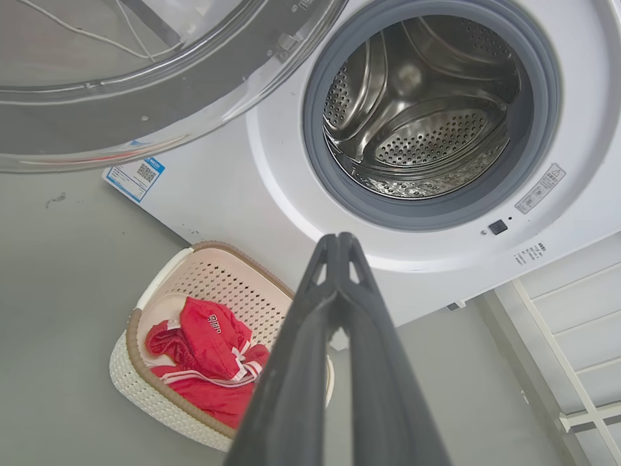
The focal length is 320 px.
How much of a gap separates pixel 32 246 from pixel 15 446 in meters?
0.263

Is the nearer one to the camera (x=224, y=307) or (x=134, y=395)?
(x=134, y=395)

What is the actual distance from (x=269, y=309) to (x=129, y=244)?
0.273 meters

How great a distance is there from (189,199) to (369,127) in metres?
0.477

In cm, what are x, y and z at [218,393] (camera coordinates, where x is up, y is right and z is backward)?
(-23.2, -13.2, -48.0)

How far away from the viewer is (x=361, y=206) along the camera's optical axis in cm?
52.7

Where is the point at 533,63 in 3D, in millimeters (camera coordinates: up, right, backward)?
(202, 264, -342)

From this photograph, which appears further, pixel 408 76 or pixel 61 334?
pixel 408 76

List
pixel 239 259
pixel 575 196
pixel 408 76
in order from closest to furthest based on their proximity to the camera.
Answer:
pixel 575 196
pixel 239 259
pixel 408 76

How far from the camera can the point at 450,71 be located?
2.194ft

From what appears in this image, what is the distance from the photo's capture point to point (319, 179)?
515mm

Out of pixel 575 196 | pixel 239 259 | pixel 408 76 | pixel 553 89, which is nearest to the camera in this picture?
pixel 553 89

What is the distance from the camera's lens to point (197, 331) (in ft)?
1.699

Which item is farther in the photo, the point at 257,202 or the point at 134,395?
the point at 257,202

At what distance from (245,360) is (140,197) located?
344 mm

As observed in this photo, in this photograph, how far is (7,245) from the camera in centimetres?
47.7

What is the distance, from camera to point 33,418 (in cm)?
40.7

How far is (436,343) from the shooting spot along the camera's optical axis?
3.664 feet

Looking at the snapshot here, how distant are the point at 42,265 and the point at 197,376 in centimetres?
27.9

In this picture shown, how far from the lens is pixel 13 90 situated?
0.748 ft

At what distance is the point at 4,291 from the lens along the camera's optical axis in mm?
449

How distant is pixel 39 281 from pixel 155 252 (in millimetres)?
172

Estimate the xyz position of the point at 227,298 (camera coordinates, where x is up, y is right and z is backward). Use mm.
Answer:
(-120, -153, -611)
